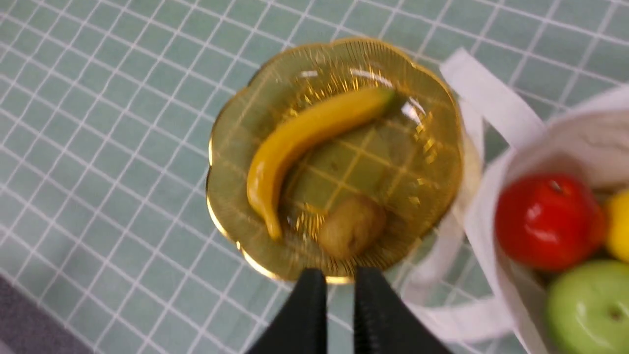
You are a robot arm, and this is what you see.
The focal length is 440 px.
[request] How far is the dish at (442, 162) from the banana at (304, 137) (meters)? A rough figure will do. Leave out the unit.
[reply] 0.12
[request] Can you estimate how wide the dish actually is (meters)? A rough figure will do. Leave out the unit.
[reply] 0.23
